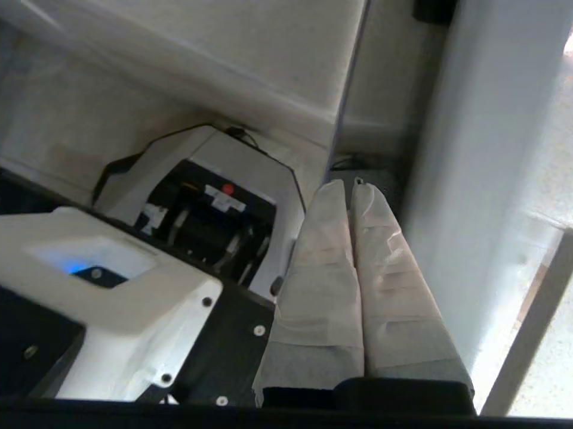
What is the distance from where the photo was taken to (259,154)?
96.8 cm

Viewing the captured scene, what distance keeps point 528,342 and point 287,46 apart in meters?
0.419

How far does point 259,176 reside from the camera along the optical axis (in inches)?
38.21

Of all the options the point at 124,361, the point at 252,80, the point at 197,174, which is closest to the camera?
the point at 124,361

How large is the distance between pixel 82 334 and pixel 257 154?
2.607 ft

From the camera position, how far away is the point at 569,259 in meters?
0.409

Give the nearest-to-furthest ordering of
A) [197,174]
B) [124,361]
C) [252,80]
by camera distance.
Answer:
[124,361] → [252,80] → [197,174]

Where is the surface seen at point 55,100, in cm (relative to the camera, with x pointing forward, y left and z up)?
(112.2, 65.2, 32.3)

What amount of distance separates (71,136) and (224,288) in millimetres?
948

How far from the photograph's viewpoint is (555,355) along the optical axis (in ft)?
1.364

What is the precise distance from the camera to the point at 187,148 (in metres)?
0.969

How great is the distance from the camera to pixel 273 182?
0.973 m

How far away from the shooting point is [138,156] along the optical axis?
1.021 metres

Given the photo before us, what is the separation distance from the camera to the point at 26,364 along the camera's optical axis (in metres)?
0.184

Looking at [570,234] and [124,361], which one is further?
[570,234]

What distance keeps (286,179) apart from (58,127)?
2.261 feet

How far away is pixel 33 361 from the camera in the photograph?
0.186 metres

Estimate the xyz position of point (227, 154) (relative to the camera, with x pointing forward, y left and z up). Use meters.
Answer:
(0.965, 0.145, 0.149)

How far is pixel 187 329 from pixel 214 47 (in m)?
0.289

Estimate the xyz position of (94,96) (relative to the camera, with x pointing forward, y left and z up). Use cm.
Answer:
(111.7, 54.2, 33.4)

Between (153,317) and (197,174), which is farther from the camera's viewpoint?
(197,174)

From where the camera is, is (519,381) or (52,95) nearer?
(519,381)

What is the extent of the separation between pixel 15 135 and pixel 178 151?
53.0 cm
